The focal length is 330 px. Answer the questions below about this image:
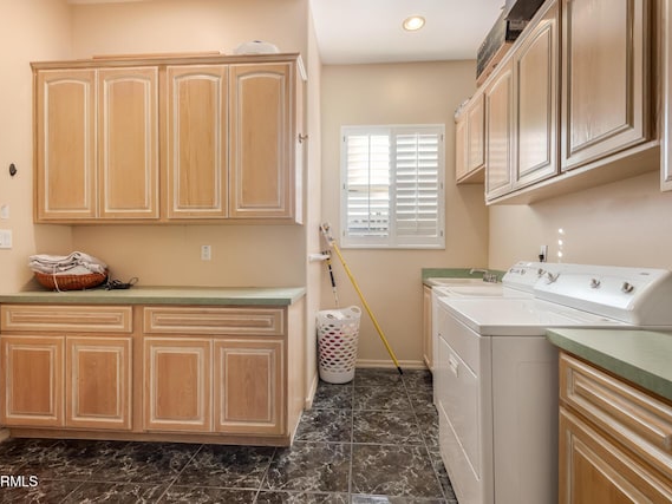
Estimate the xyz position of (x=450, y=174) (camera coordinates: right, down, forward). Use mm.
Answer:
(1108, -755, 3163)

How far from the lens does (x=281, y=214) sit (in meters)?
2.08

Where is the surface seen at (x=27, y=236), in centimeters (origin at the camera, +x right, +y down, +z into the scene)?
(-200, -10, 209)

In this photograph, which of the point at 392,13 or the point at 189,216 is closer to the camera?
the point at 189,216

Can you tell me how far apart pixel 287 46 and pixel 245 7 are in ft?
1.37

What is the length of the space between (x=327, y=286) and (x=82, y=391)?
1983mm

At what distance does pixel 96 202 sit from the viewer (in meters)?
2.13

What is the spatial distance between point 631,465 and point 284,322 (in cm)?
148

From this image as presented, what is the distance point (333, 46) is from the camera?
9.46 ft

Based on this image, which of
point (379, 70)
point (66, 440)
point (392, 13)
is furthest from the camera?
point (379, 70)

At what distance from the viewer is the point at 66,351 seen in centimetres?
189

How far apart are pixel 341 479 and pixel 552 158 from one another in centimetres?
186

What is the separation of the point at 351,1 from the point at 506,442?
9.27 ft

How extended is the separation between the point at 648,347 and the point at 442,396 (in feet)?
3.10

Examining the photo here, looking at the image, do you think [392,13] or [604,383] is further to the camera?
[392,13]

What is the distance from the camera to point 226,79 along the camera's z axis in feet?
6.77

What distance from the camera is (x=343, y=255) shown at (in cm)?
320

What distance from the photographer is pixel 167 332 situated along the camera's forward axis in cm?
188

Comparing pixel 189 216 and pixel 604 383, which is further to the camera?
pixel 189 216

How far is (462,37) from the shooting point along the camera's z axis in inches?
110

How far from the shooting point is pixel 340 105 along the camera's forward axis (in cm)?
318

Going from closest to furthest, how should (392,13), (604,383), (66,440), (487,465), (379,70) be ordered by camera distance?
1. (604,383)
2. (487,465)
3. (66,440)
4. (392,13)
5. (379,70)

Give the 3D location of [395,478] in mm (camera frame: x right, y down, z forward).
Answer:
(301, 1159, 1665)
